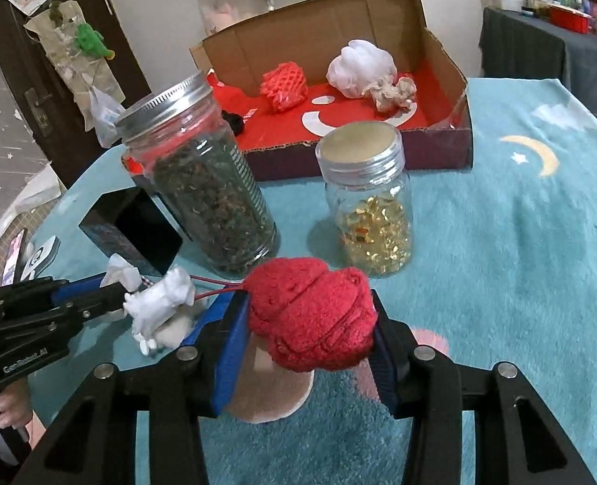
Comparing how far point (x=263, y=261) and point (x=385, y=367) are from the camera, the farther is point (x=263, y=261).
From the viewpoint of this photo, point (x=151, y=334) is 159 mm away.
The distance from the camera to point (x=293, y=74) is 339 mm.
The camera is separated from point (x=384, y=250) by 148 mm.
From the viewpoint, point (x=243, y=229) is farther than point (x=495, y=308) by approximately 48 mm.
